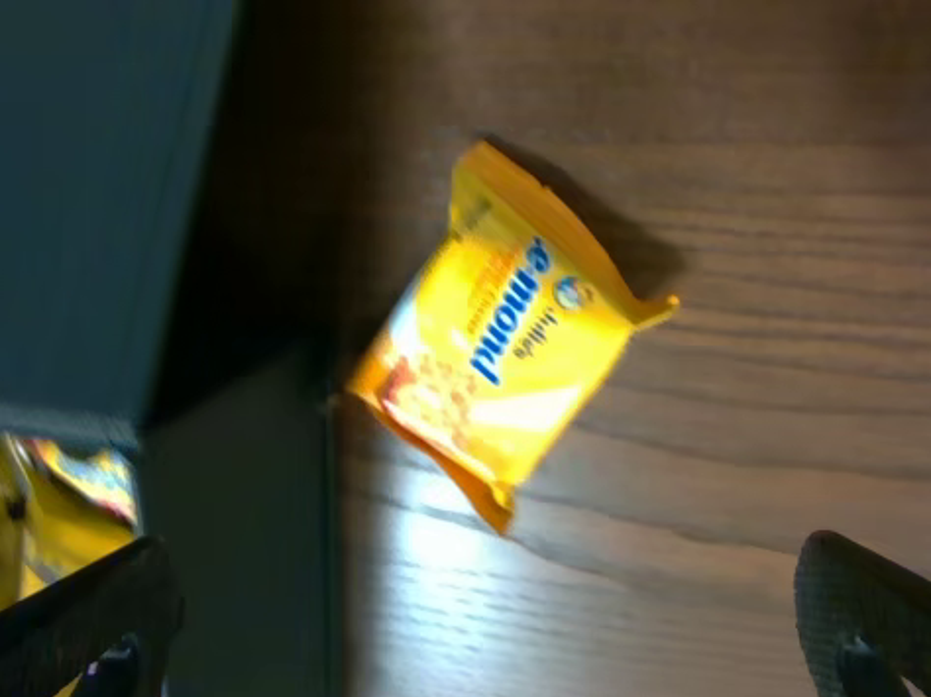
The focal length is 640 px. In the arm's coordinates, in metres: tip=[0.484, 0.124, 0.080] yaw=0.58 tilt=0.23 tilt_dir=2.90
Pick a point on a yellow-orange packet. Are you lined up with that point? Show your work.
Yellow-orange packet: at (490, 360)
Going straight down, the gripper lands at: (519, 425)
Offset right in the image ≈ -0.008 m
Offset up in the image ≈ 0.017 m
Image right, in the arm's axes = (cos(yaw), sin(yaw)) = (cos(0.58), sin(0.58)) = (0.836, 0.548)
Image up, in the arm's axes = (-sin(yaw), cos(yaw)) = (-0.548, 0.836)
Move = offset right × image right + offset up × image up = -0.008 × (0.836, 0.548) + 0.017 × (-0.548, 0.836) = (-0.016, 0.010) m
New position = tip + move = (0.484, 0.124) + (-0.016, 0.010) = (0.468, 0.134) m
Length of the move = √((-0.016)² + 0.010²) = 0.019 m
Lined up (within 0.02 m)? 0.019 < 0.02, so yes
